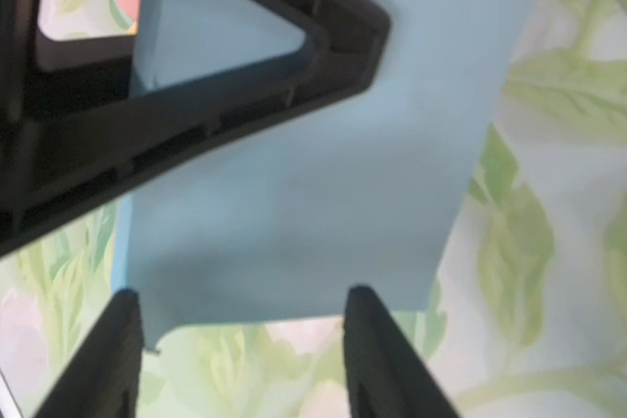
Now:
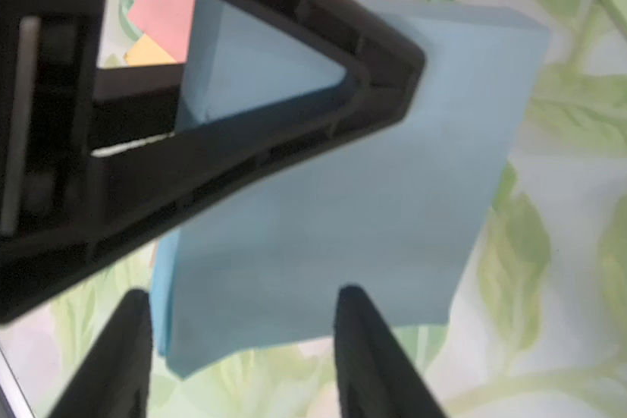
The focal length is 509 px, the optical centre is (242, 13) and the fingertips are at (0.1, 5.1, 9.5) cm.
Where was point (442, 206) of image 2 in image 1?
[419, 188]
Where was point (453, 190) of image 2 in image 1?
[428, 169]
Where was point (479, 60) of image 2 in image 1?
[451, 27]
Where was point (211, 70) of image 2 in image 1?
[158, 33]
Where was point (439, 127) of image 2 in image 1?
[411, 100]
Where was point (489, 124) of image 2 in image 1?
[465, 97]
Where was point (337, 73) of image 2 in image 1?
[296, 37]
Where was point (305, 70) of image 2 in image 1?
[263, 34]
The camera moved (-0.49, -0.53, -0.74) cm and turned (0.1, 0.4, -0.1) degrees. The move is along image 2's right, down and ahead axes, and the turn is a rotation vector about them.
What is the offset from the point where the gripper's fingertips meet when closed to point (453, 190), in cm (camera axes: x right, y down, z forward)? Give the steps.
Same point in image 1: (428, 169)
Lens distortion: small, but non-square pixels can throw off triangulation
Depth by eye: about 12.7 cm
Right of the camera: about 5.3 cm
Down from the camera: about 4.1 cm
Offset = (right, down, depth) - fingertips = (5.3, 4.1, 12.7) - (0.1, 5.1, 9.5) = (5.2, -1.0, 3.2) cm
If I closed now, would that point be between the fingertips? no
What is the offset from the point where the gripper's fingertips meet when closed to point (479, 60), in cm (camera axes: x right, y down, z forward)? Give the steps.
Same point in image 1: (451, 27)
Lens distortion: small, but non-square pixels can throw off triangulation
Depth by eye: about 11.5 cm
Right of the camera = (x - centre x) * depth / focal length = (479 - 242) * 11.5 / 509 = 5.4 cm
Down from the camera = (y - centre y) * depth / focal length = (60 - 13) * 11.5 / 509 = 1.1 cm
Offset = (right, down, depth) - fingertips = (5.4, 1.1, 11.5) - (0.1, 5.1, 9.5) = (5.3, -4.0, 2.0) cm
If I closed now, would that point be between the fingertips? no
